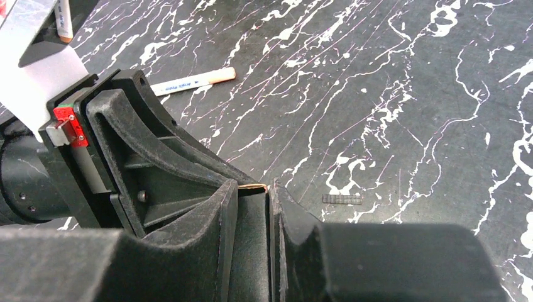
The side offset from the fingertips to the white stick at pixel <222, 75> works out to 38 mm to the left.
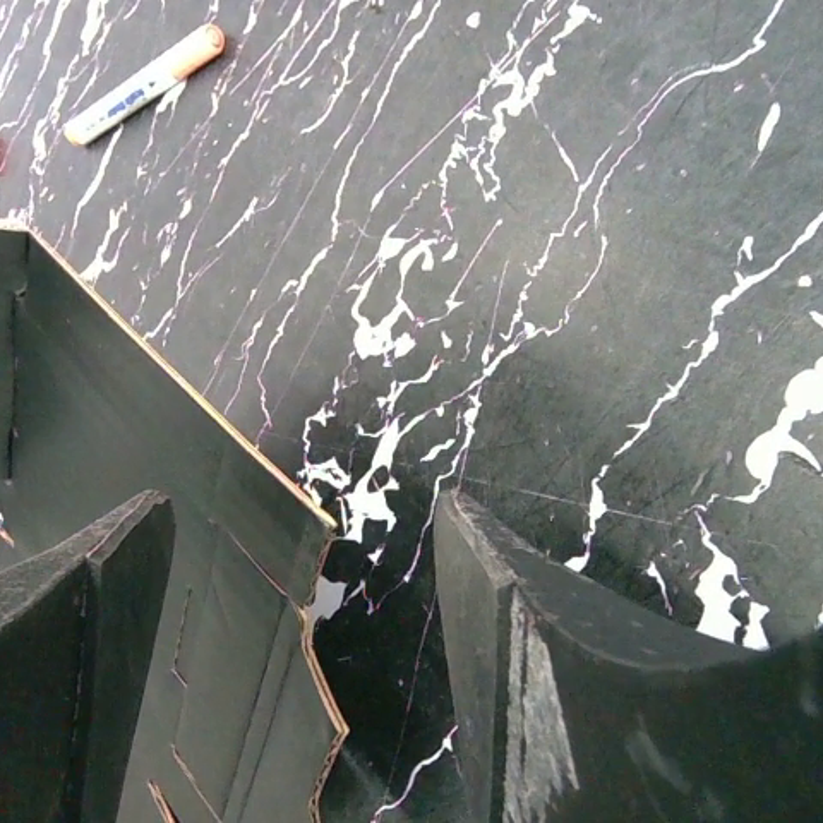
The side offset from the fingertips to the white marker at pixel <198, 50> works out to 50 mm to the left.
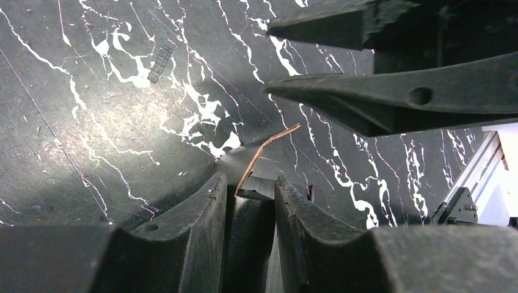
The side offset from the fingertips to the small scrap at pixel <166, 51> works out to 62 mm to the left.
